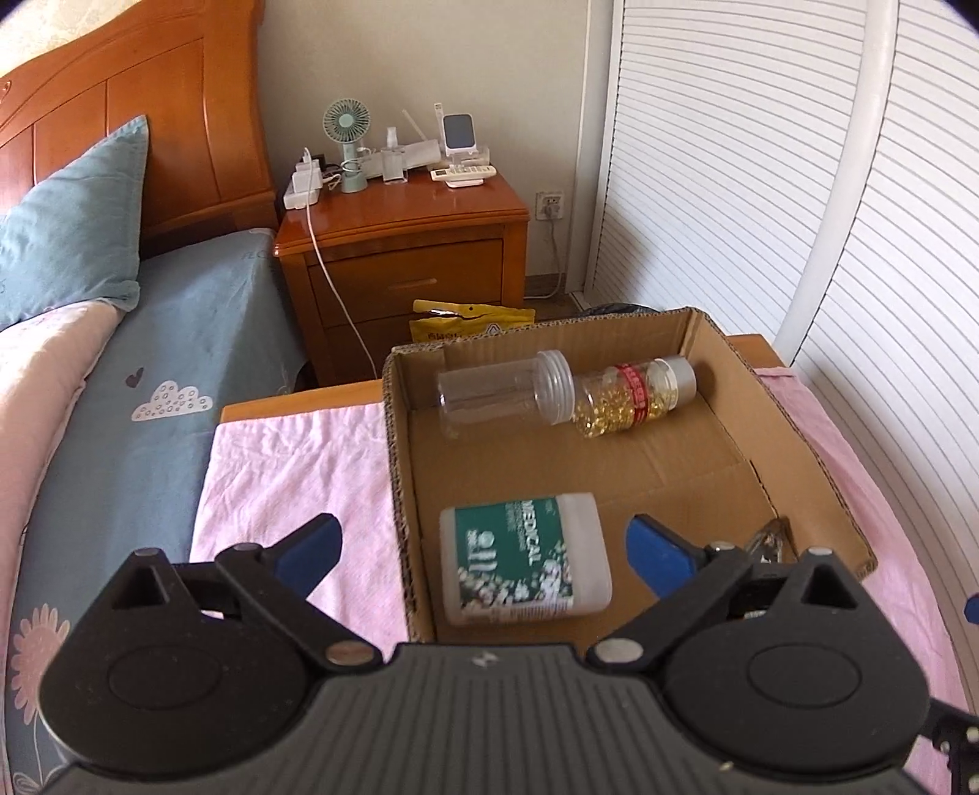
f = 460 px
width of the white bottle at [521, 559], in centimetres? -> 8
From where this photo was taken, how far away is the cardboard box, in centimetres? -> 31
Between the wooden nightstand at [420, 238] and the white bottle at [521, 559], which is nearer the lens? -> white bottle
